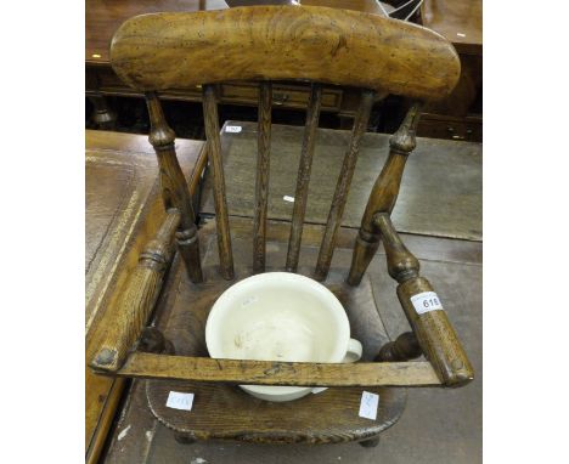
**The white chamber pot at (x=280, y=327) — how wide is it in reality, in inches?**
6.7

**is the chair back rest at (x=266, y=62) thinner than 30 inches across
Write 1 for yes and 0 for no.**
1

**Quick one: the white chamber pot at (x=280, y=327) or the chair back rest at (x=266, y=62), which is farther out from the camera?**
white chamber pot

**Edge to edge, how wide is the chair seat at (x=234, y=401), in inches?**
12.5

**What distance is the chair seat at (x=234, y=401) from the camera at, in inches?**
27.8

